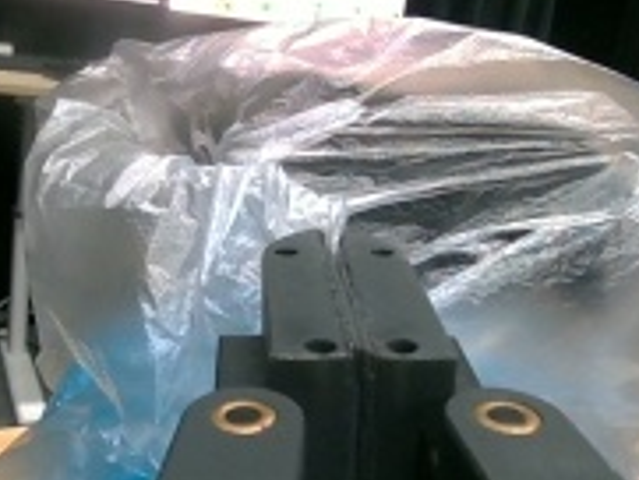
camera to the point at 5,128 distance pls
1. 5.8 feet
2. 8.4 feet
1
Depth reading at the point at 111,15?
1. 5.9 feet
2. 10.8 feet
1
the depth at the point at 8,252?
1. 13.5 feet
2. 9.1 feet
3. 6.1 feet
3
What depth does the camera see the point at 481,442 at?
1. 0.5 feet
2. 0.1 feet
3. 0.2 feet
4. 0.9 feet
3
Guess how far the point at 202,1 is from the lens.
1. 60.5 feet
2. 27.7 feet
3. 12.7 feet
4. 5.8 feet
4
